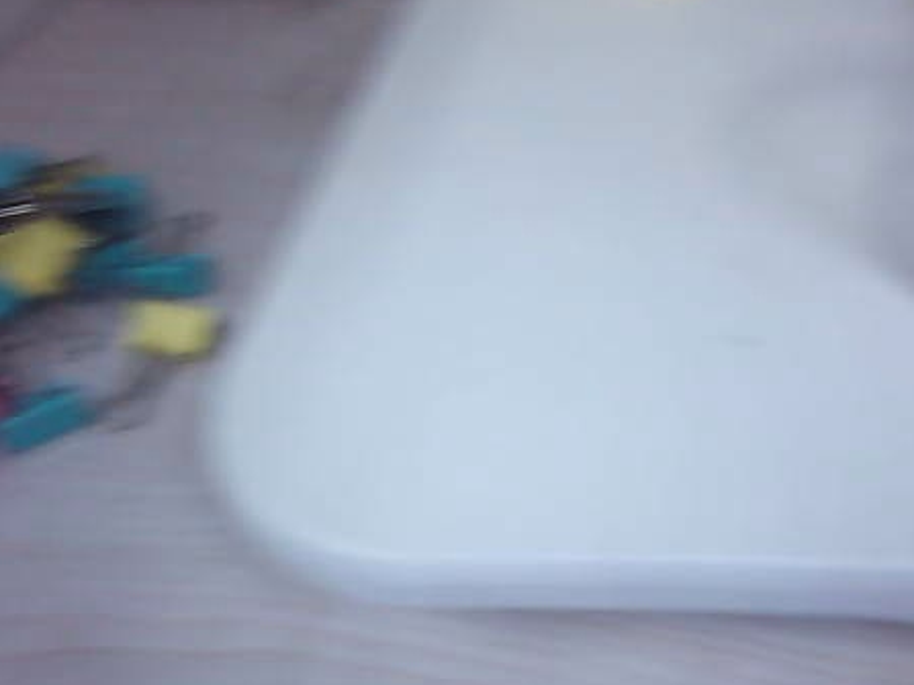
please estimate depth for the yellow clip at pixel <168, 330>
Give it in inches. Roughly 11.8 in from the viewpoint.
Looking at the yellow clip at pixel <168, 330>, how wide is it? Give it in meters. I'd estimate 0.019 m.
